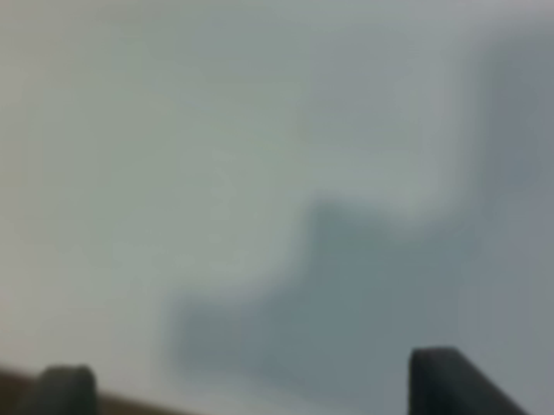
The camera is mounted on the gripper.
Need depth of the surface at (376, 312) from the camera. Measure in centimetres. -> Roughly 32.3 centimetres
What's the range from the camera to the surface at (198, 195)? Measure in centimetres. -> Roughly 31.9 centimetres
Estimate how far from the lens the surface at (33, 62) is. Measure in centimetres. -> Roughly 31.5 centimetres
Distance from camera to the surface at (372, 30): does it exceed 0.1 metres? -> Yes
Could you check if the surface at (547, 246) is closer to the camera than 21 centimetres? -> No
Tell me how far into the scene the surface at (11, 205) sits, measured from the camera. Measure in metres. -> Roughly 0.309 metres
